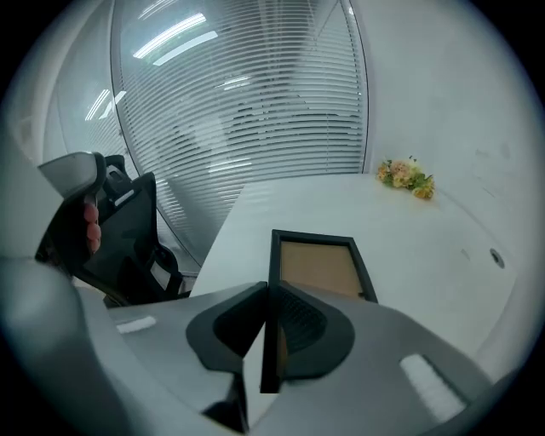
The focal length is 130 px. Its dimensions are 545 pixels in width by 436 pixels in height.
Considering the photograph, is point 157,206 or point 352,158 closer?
point 352,158

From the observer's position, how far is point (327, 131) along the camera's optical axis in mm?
409

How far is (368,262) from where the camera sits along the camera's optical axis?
0.168 metres

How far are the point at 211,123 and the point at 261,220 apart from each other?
0.441 m

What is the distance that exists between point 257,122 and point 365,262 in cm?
52.8

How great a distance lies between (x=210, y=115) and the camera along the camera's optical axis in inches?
15.29

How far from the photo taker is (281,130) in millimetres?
425

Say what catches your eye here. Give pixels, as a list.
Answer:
- white table (425, 247)

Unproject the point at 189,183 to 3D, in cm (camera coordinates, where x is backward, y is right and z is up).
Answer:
(-55.0, -40.3, 16.3)

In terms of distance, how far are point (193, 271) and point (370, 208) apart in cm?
128.5

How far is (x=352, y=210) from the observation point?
278 mm

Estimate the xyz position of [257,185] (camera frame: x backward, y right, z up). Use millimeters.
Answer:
(-498, -59, 126)

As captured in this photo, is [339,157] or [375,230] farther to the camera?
[339,157]

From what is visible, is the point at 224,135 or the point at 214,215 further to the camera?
the point at 214,215

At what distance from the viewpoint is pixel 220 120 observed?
40.3cm

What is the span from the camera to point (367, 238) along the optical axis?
205 millimetres

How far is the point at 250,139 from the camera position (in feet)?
1.463

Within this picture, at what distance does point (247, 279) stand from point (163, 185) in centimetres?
70.5
